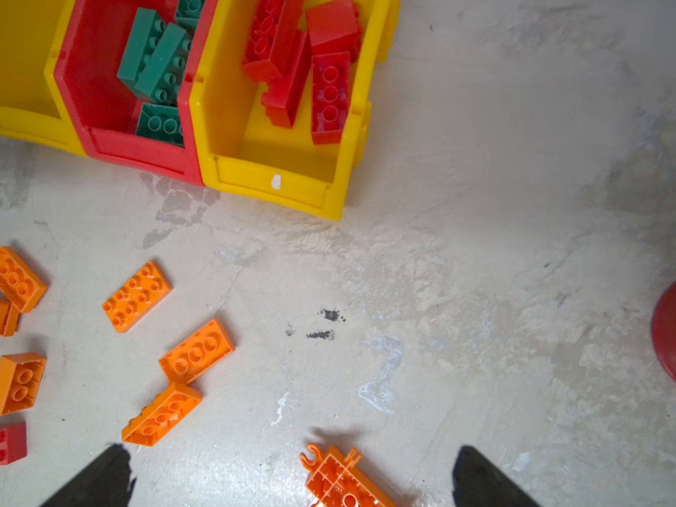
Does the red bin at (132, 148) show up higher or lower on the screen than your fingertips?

higher

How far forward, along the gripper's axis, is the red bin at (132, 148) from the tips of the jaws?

~0.246 meters

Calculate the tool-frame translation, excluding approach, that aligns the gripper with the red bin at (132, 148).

left: 0.134 meters / up: 0.058 meters

